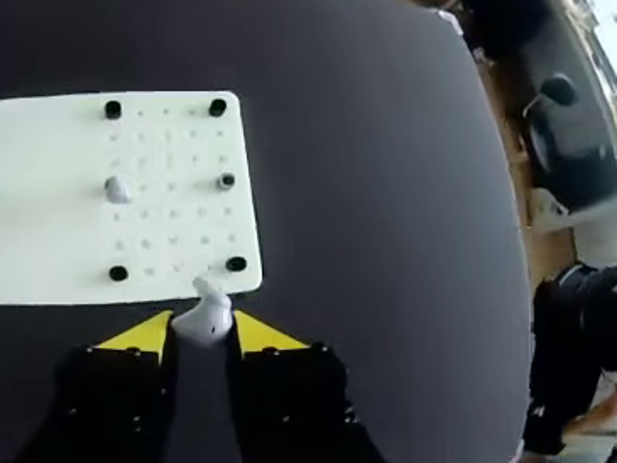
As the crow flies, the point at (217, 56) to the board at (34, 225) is 0.21 m.
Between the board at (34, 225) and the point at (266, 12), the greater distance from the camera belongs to the point at (266, 12).
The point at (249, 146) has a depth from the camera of 0.27 m.
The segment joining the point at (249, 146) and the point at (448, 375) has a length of 0.30 m.
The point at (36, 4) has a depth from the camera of 0.21 m.
